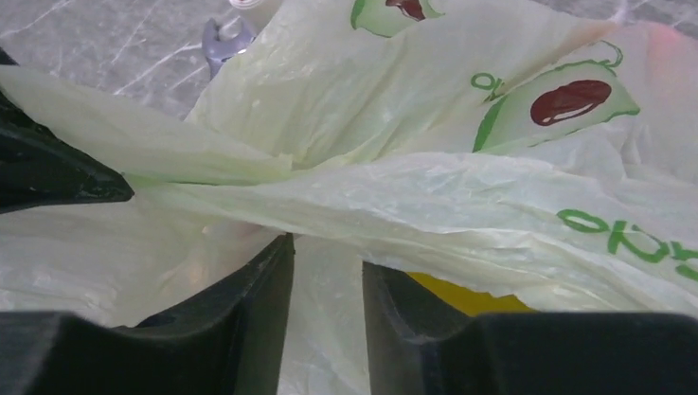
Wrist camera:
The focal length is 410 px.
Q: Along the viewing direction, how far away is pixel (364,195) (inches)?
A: It's 4.6 inches away.
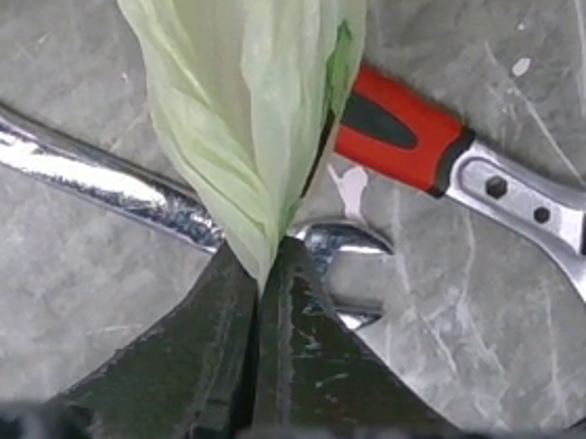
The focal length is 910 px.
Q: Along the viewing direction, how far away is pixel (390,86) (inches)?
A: It's 13.2 inches away.
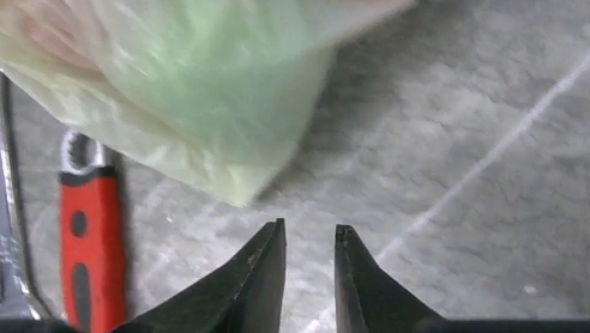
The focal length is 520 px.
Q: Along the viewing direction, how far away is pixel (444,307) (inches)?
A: It's 8.4 inches away.
